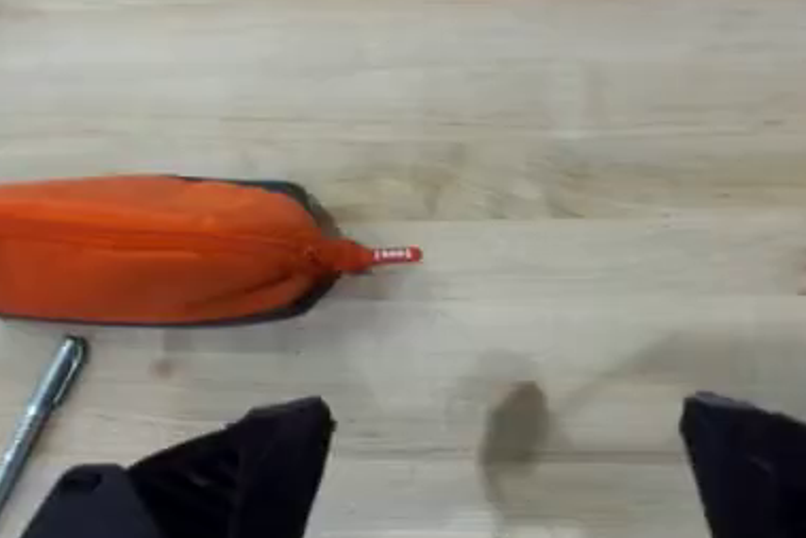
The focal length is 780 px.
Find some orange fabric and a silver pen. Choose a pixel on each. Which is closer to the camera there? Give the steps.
Orange fabric: pixel (120, 247), depth ≈ 36.7 cm
Silver pen: pixel (62, 368), depth ≈ 45.4 cm
Compare the depths: 36.7 < 45.4
Closer: orange fabric
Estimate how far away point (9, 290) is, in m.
0.407
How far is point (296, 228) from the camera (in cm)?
39.9
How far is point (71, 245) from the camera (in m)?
0.370
